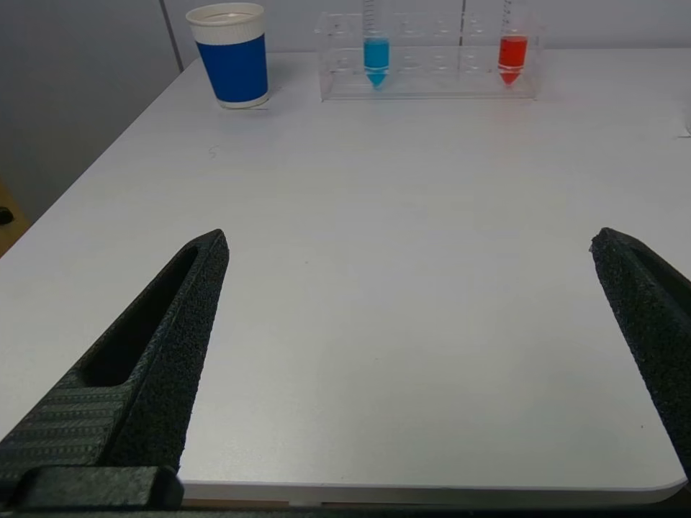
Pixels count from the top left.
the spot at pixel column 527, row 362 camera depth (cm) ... 24
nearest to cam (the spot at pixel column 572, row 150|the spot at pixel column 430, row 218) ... spot at pixel column 430, row 218
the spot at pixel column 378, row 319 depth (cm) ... 28
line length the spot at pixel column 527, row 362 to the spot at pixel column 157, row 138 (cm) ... 41
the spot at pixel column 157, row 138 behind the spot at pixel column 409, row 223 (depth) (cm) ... 13
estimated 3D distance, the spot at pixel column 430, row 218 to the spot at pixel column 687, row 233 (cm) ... 18
